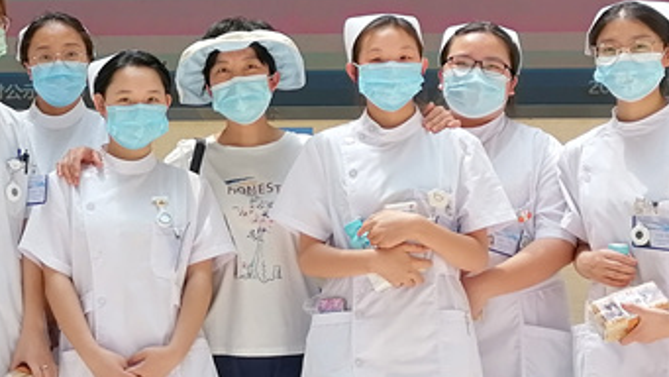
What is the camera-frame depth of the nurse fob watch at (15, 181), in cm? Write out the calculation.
Opposite edges: (22, 151), (20, 205)
Actual size across the view ~ 11.7 cm
Apparent size = sqrt((22 - 20)**2 + (205 - 151)**2) = 54 px
Focal length ~ 1250 px
Distance from the camera = focal length * actual size / apparent size = 1250 * 11.7 / 54 = 270.8 cm
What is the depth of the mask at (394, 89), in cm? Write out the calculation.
Opposite edges: (356, 82), (424, 82)
Actual size across the view ~ 14.7 cm
Apparent size = 424 - 356 = 68 px
Distance from the camera = focal length * actual size / apparent size = 1250 * 14.7 / 68 = 270.2 cm
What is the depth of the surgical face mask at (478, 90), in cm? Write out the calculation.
Opposite edges: (441, 93), (509, 93)
Actual size across the view ~ 15.4 cm
Apparent size = 509 - 441 = 68 px
Distance from the camera = focal length * actual size / apparent size = 1250 * 15.4 / 68 = 283.1 cm
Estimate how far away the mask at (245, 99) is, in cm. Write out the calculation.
Opposite edges: (211, 98), (272, 98)
Actual size across the view ~ 14.5 cm
Apparent size = 272 - 211 = 61 px
Distance from the camera = focal length * actual size / apparent size = 1250 * 14.5 / 61 = 297.1 cm
